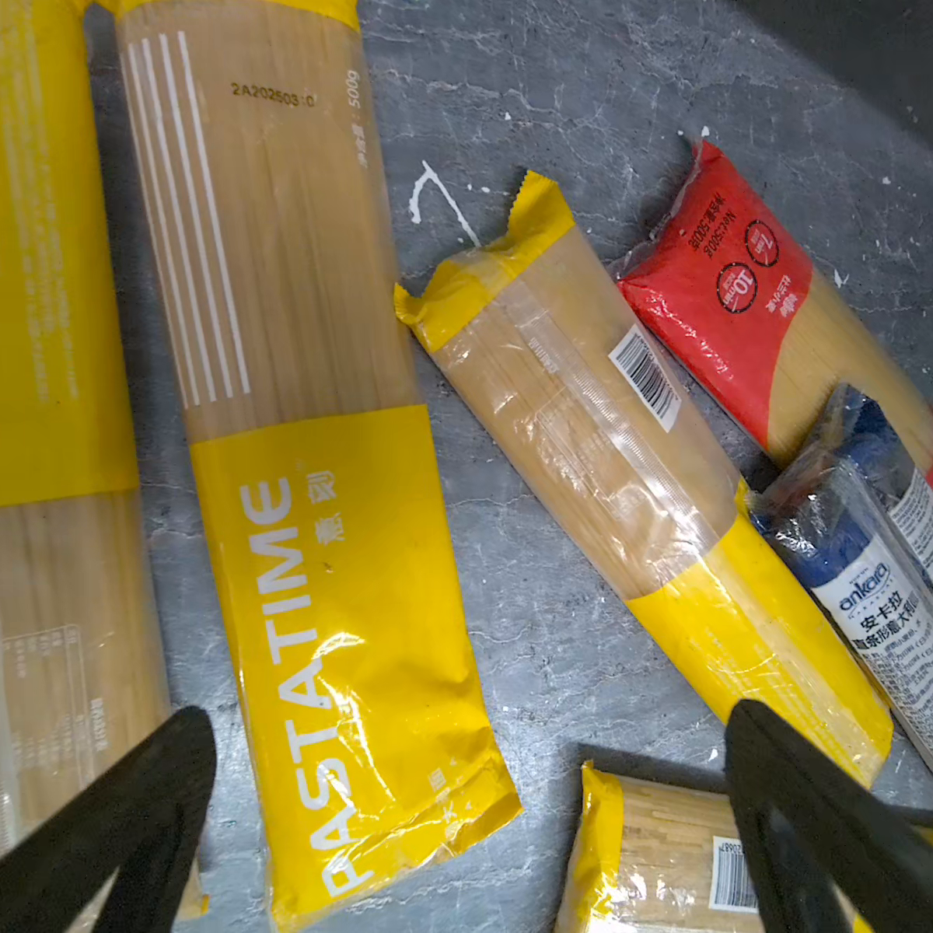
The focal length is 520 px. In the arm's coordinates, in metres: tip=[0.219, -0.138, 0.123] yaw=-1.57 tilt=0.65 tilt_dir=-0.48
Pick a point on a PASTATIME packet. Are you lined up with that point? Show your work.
PASTATIME packet: pixel (357, 615)
Where the gripper would land, going straight down: (383, 632)
Gap right in the image ≈ -0.008 m
Gap up in the image ≈ 0.006 m
Image right, in the arm's axes = (cos(yaw), sin(yaw)) = (cos(-1.57), sin(-1.57)) = (0.001, -1.000)
Image up, in the arm's axes = (-sin(yaw), cos(yaw)) = (1.000, 0.001)
Move = gap right × image right + gap up × image up = -0.008 × (0.001, -1.000) + 0.006 × (1.000, 0.001) = (0.006, 0.008) m
New position = tip + move = (0.219, -0.138) + (0.006, 0.008) = (0.225, -0.130) m
Length of the move = √(0.006² + 0.008²) = 0.010 m
Lined up (within 0.02 m)? 0.010 < 0.02, so yes
